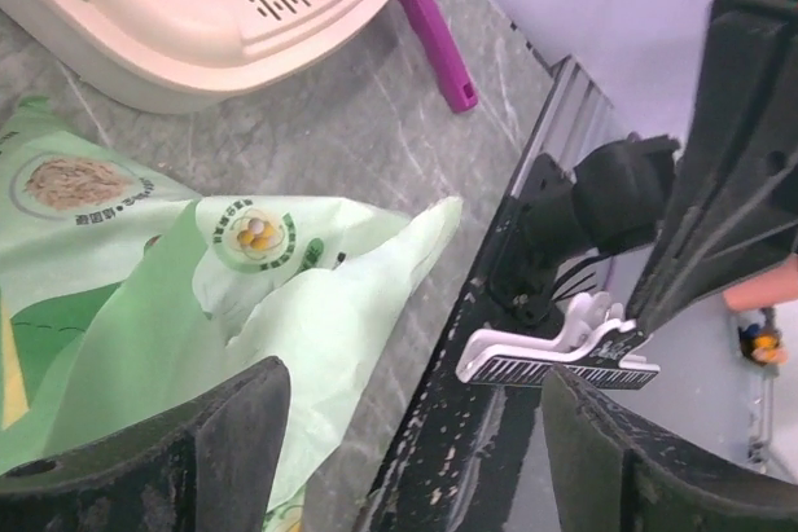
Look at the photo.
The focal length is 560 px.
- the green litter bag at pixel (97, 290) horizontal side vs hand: Left
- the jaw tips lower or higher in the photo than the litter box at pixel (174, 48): Lower
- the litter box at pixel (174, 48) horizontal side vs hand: Left
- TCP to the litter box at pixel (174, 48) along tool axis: 18 cm
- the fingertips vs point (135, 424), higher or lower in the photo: Higher
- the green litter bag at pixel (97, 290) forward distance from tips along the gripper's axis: 5 cm
